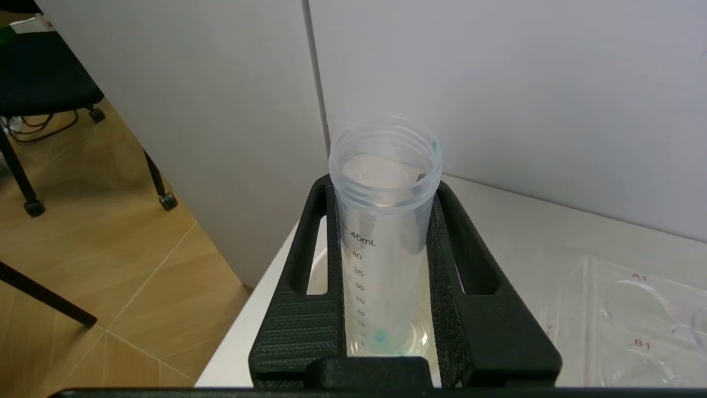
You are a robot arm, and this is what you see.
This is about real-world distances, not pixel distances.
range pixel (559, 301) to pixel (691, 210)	12.1 centimetres.
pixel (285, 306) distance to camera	7.7 centimetres.
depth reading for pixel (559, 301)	25.1 centimetres.
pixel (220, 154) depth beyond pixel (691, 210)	28.3 centimetres.
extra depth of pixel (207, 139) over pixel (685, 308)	28.4 centimetres.
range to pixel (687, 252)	26.4 centimetres.
